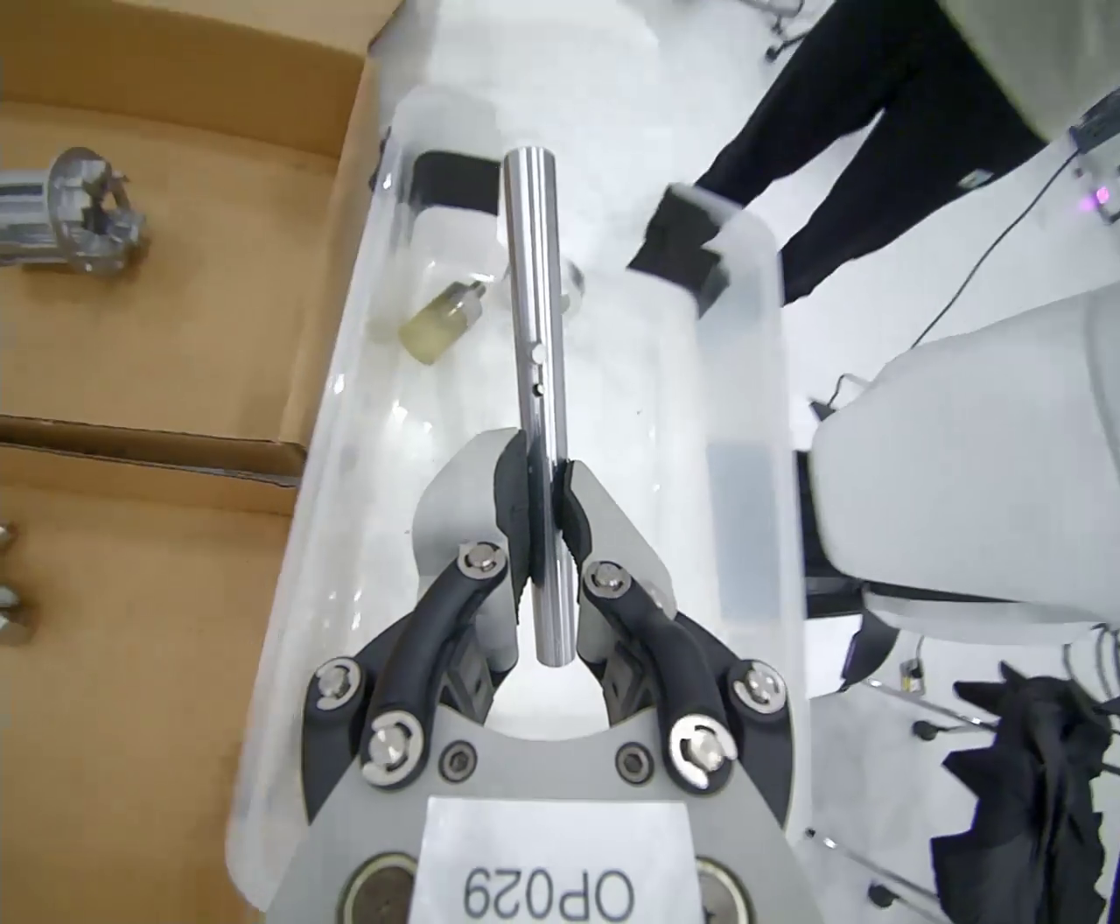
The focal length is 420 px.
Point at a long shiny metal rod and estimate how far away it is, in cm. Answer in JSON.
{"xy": [530, 168], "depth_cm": 11.3}
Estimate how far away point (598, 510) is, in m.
0.112
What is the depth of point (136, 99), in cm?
20.6
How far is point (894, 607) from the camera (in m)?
0.342
